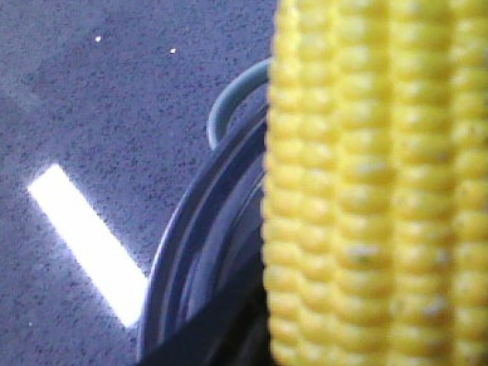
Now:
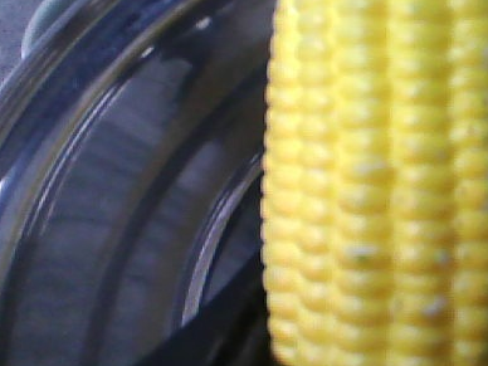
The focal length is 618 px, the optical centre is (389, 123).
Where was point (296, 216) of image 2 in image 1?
moved
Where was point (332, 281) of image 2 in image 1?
moved
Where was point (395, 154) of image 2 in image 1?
moved
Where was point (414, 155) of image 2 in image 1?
moved
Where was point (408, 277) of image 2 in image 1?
moved
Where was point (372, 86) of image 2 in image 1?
moved
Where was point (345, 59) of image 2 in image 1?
moved
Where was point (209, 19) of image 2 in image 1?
hidden
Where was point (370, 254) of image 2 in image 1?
moved
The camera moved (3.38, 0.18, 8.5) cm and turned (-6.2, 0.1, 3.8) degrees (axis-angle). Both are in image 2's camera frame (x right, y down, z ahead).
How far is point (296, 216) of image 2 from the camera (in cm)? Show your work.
In image 1: it moved, so can't triangulate
Depth ≈ 8.6 cm
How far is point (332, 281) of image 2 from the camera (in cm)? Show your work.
In image 1: it moved, so can't triangulate
Depth ≈ 8.2 cm
